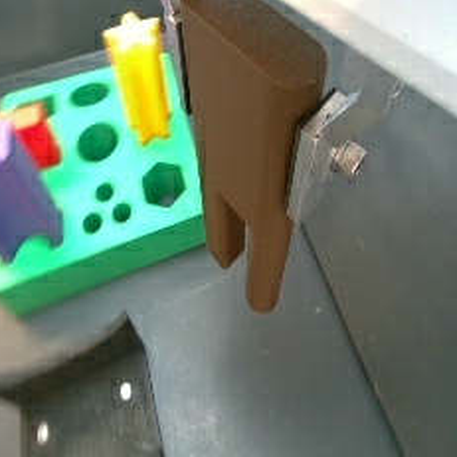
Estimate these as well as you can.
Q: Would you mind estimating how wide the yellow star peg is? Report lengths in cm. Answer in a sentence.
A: In reality, the yellow star peg is 4.8 cm wide.
